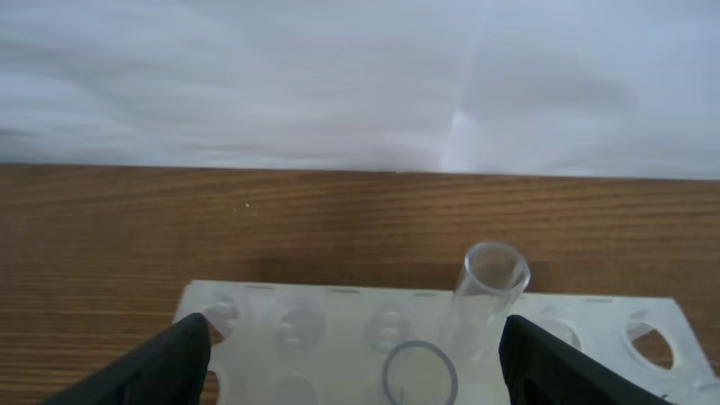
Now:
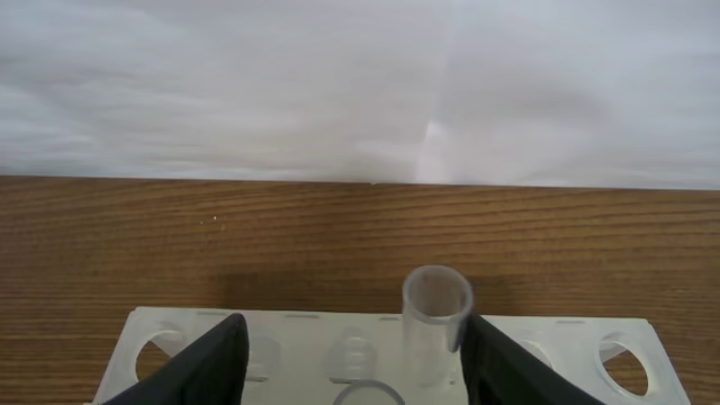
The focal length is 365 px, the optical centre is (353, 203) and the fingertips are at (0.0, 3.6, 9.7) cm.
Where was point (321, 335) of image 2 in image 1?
[360, 310]
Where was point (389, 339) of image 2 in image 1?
[423, 315]
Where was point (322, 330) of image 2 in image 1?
[361, 304]
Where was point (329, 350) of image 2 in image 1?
[367, 324]
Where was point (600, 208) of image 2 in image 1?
[625, 198]
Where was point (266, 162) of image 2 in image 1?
[294, 152]
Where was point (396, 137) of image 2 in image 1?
[421, 128]
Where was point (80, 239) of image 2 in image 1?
[123, 223]
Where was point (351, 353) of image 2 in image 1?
[385, 329]
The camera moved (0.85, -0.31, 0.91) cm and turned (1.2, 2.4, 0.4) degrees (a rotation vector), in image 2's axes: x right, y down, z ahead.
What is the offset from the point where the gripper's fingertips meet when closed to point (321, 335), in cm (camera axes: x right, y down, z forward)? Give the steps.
In image 1: (360, 310)
Lens distortion: small
Without the rotation = (360, 310) rotated by (-1.2, -2.4, -0.4) degrees = (345, 318)
Disparity in x = 345 − 321 = 24 px
Pixels from centre = 345 − 353 = -8 px
Depth = (focal length × move right − pixels from centre × move ahead) / disparity = (365 × 0.85 − (-8) × 0.91) / 24 = (310.25 − (-7.28)) / 24 = 317.53 / 24 = 13.2 cm
Right of the camera = (x − centre x) × depth / focal length = (321 − 353) × 13.2 / 365 = -1.2 cm
Down from the camera = (y − centre y) × depth / focal length = (335 − 203) × 13.2 / 365 = 4.8 cm
From the fingertips = (right, down, depth) − fingertips = (-1.2, 4.8, 13.2) − (0.0, 3.6, 9.7) = (-1.2, 1.2, 3.5) cm
Is that point where the fingertips would close? no
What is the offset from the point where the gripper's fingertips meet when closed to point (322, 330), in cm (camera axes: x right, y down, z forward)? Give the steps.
In image 1: (361, 304)
Lens distortion: small
Without the rotation = (361, 304) rotated by (-1.2, -2.4, -0.4) degrees = (346, 312)
Disparity in x = 346 − 322 = 24 px
Pixels from centre = 346 − 353 = -7 px
Depth = (focal length × move right − pixels from centre × move ahead) / disparity = (365 × 0.85 − (-7) × 0.91) / 24 = (310.25 − (-6.37)) / 24 = 316.62 / 24 = 13.2 cm
Right of the camera = (x − centre x) × depth / focal length = (322 − 353) × 13.2 / 365 = -1.1 cm
Down from the camera = (y − centre y) × depth / focal length = (330 − 203) × 13.2 / 365 = 4.6 cm
From the fingertips = (right, down, depth) − fingertips = (-1.1, 4.6, 13.2) − (0.0, 3.6, 9.7) = (-1.1, 1.0, 3.5) cm
Is that point where the fingertips would close? no
